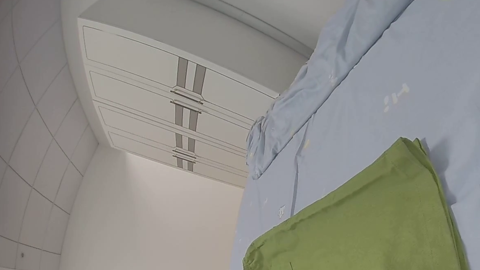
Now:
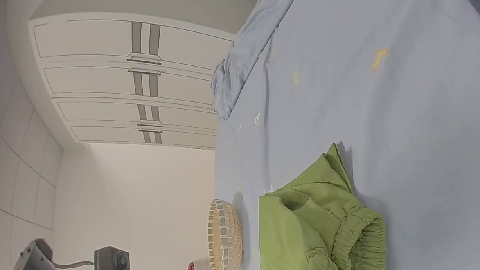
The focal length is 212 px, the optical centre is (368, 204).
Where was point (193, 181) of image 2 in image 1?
[216, 213]
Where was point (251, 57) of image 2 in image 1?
[286, 133]
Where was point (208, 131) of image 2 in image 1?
[239, 172]
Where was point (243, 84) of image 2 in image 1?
[275, 156]
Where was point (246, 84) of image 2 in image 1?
[277, 159]
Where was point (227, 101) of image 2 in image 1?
[259, 164]
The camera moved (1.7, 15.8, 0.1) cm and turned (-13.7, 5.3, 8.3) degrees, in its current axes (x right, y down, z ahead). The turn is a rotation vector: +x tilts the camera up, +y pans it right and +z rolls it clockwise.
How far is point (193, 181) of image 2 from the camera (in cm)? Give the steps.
Match in image 1: (216, 213)
Lens distortion: too large to triangulate
Depth by eye ≈ 215.9 cm
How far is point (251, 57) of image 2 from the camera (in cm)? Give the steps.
Match in image 1: (286, 133)
Lens distortion: too large to triangulate
Depth by eye ≈ 58.8 cm
